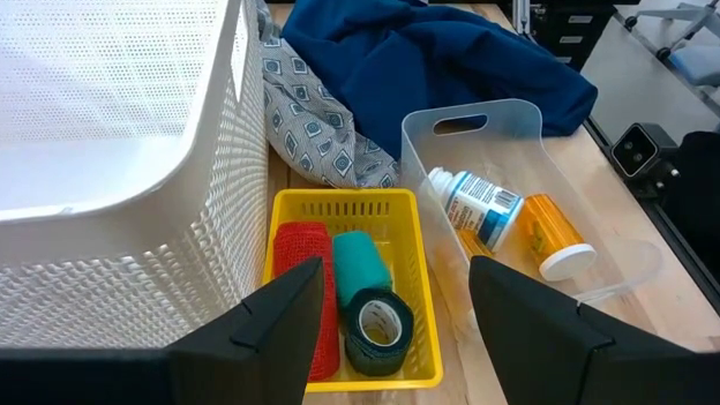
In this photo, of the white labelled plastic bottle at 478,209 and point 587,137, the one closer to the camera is the white labelled plastic bottle at 478,209.
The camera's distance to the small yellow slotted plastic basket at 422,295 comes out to twenty-six centimetres.
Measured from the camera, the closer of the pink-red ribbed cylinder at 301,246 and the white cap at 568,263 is the pink-red ribbed cylinder.
